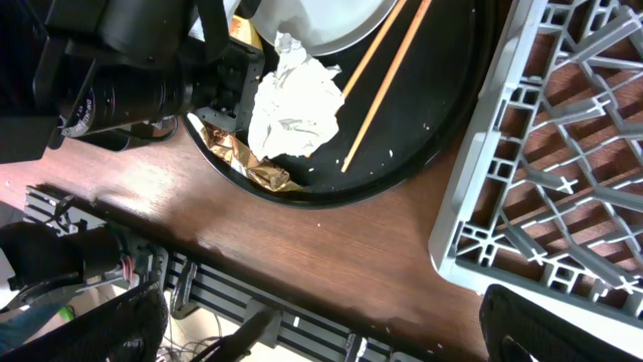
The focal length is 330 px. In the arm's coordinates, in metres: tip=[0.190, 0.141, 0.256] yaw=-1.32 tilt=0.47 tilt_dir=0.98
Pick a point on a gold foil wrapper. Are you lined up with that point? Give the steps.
Gold foil wrapper: pixel (262, 171)
Spot straight below the gripper: (400, 194)
Gap right in the image ~ -0.145 m
Gap up in the image ~ 0.022 m
Image right, in the arm's axes = (cos(yaw), sin(yaw)) = (cos(-1.32), sin(-1.32)) = (0.248, -0.969)
Image up, in the arm's axes = (-sin(yaw), cos(yaw)) = (0.969, 0.248)
Move = gap right * image right + gap up * image up = -0.145 * (0.248, -0.969) + 0.022 * (0.969, 0.248) = (-0.015, 0.146) m
New position = tip + move = (0.190, 0.141) + (-0.015, 0.146) = (0.175, 0.287) m
Distance to move = sqrt((-0.015)**2 + 0.146**2) = 0.147 m
Lined up (within 0.02 m)? 0.147 >= 0.02, so no
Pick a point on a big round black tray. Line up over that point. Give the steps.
Big round black tray: pixel (432, 96)
Spot straight below the gripper: (400, 194)
Gap right in the image ~ 0.029 m
Gap up in the image ~ 0.101 m
Image right, in the arm's axes = (cos(yaw), sin(yaw)) = (cos(-1.32), sin(-1.32)) = (0.248, -0.969)
Image up, in the arm's axes = (-sin(yaw), cos(yaw)) = (0.969, 0.248)
Move = gap right * image right + gap up * image up = 0.029 * (0.248, -0.969) + 0.101 * (0.969, 0.248) = (0.105, -0.003) m
New position = tip + move = (0.190, 0.141) + (0.105, -0.003) = (0.295, 0.138) m
Distance to move = sqrt(0.105**2 + (-0.003)**2) = 0.105 m
Lined up before moving (within 0.02 m)? 0.105 >= 0.02, so no
